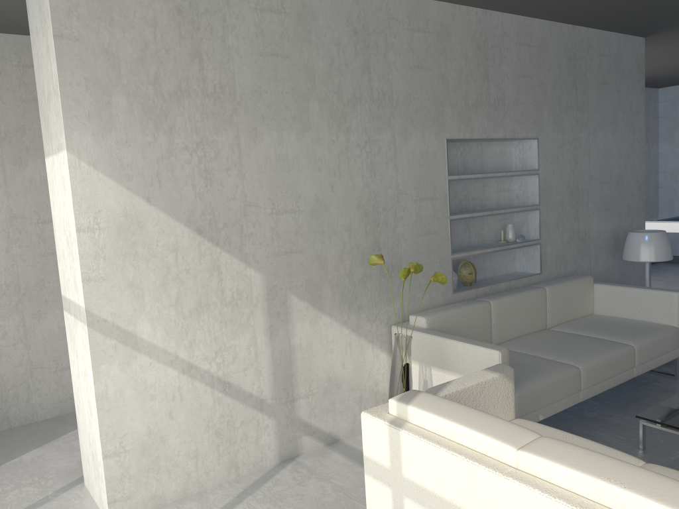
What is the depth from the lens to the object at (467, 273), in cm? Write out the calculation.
Edge pixels: (467, 260), (467, 286)
Real span across the view ≈ 17.6 cm
Apparent span = 286 - 260 = 26 px
Focal length ≈ 590 px
Depth = focal length × real span / apparent span = 590 × 17.6 / 26 = 399.4 cm
